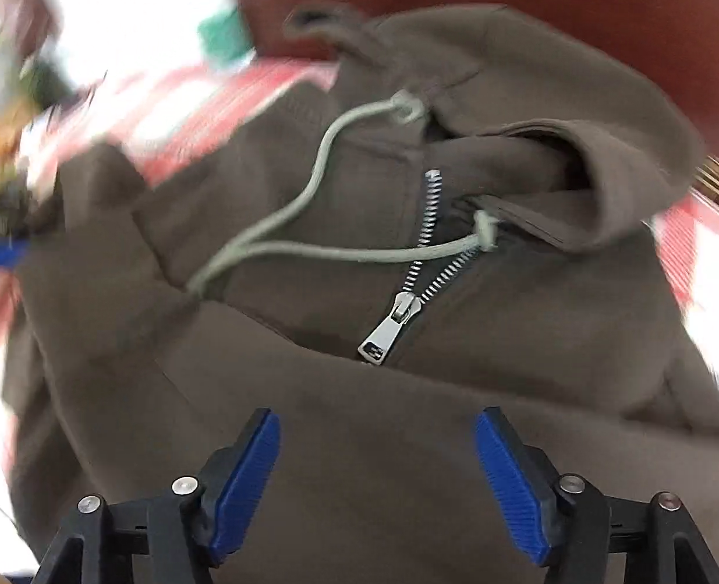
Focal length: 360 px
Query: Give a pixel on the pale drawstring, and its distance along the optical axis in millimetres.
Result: 313,248, 192 millimeters
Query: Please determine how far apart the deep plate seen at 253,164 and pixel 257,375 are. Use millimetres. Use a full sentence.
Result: The camera can't see the deep plate from here.
